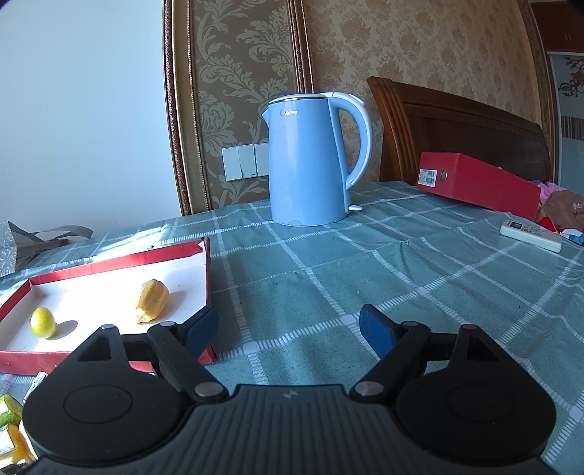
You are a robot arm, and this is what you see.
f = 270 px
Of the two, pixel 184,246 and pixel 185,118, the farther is pixel 185,118.
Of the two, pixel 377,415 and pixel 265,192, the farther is pixel 265,192.
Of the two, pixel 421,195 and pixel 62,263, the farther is pixel 421,195.
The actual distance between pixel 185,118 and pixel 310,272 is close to 54.4 centimeters.
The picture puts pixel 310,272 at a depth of 32.3 centimeters.
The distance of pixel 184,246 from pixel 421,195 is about 54.7 centimeters.
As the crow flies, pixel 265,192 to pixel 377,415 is 74.2 centimeters.
